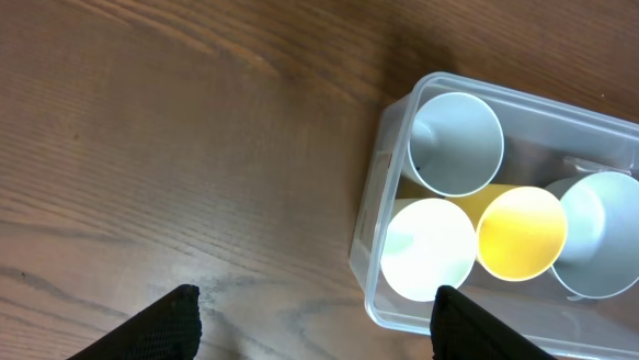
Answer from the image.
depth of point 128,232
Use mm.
313mm
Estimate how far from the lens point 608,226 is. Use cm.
36.2cm
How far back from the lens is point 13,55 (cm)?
28.7cm
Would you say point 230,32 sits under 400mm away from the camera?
Yes
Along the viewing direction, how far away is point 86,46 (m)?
0.296m
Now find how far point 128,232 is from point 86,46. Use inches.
6.4in
